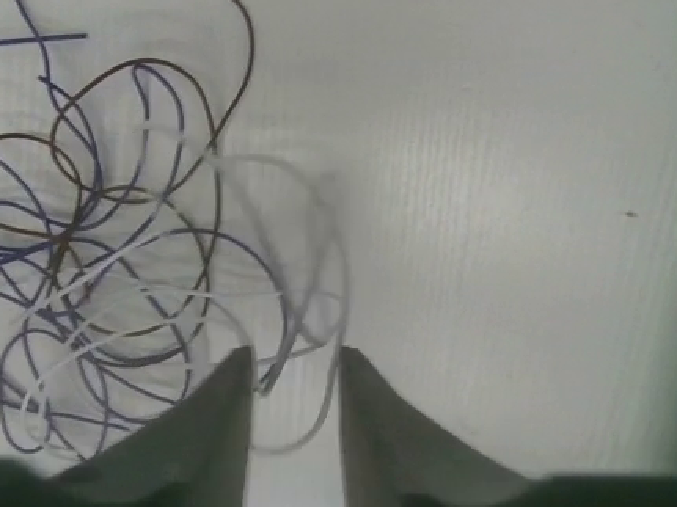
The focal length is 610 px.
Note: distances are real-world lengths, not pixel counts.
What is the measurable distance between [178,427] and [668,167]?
0.761 feet

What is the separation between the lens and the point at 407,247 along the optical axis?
0.843 ft

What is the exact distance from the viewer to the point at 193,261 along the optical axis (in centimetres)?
25.7

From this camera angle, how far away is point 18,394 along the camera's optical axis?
0.265m

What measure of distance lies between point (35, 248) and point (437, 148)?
0.174 m

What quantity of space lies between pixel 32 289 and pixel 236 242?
9.3cm

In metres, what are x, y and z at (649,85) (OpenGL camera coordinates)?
(0.119, 0.064, -0.248)

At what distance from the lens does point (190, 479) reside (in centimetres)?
6.9

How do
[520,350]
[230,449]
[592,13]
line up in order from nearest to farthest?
[230,449], [592,13], [520,350]

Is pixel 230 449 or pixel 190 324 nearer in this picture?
pixel 230 449

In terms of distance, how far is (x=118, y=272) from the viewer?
0.844ft

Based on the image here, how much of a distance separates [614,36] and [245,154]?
0.488ft

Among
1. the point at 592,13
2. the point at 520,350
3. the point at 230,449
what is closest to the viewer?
the point at 230,449

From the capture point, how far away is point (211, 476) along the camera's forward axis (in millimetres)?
79

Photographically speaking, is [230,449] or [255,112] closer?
[230,449]

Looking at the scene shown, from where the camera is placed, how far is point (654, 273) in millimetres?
259

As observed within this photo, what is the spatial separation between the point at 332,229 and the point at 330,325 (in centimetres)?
4.1

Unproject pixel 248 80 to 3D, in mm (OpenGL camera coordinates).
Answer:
(-36, 68, -245)

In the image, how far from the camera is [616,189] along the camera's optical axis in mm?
254

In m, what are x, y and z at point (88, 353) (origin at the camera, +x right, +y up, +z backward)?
(-0.111, -0.045, -0.263)

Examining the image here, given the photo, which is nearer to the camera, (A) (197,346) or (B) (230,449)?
(B) (230,449)

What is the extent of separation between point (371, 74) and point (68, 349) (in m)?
0.175

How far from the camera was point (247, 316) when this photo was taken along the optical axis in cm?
26.1
